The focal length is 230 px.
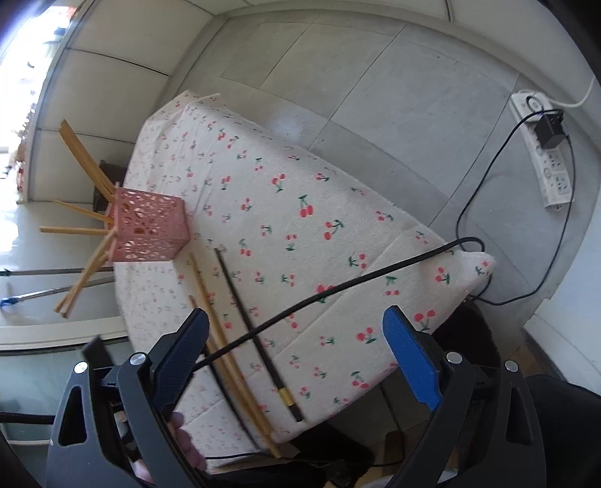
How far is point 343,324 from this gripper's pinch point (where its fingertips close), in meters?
0.049

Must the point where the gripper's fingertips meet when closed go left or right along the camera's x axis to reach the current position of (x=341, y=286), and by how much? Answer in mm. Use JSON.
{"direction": "right", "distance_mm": 31}

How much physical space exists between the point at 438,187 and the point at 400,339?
1.135 feet

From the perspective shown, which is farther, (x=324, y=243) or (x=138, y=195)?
(x=138, y=195)

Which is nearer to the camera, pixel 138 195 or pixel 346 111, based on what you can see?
pixel 138 195

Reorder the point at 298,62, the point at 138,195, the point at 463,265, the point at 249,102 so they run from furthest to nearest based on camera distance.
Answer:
the point at 249,102 > the point at 298,62 > the point at 138,195 > the point at 463,265

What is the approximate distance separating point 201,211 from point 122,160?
1141 mm

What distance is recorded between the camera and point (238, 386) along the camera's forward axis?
228mm

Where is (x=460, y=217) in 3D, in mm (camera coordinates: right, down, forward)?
(274, -52, 315)

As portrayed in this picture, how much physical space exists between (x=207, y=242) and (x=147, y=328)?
0.314 meters

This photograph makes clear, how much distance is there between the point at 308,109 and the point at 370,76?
16.7 cm

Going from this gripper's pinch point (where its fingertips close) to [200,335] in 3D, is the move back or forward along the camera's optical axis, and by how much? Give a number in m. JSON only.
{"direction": "back", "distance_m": 0.032}

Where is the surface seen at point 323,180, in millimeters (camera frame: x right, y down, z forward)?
(21, -52, 172)

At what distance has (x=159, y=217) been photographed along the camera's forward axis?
24.5 centimetres

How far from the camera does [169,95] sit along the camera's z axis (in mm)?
877

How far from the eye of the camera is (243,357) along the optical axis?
222mm

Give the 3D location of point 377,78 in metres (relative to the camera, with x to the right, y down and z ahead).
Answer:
(0.173, -0.363, 0.376)

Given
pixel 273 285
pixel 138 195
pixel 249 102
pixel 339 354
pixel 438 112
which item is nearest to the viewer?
pixel 339 354

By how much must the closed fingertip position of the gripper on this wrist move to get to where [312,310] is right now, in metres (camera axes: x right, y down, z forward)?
(0.011, 0.012, 0.046)

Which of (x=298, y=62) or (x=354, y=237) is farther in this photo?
(x=298, y=62)

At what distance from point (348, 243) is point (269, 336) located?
0.367 feet

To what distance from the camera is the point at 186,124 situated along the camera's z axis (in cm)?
29.6

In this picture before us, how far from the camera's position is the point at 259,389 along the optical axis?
21.0 cm

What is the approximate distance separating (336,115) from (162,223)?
0.403 metres

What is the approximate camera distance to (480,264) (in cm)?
12.0

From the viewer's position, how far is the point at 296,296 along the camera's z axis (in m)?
0.183

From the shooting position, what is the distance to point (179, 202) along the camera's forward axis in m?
0.282
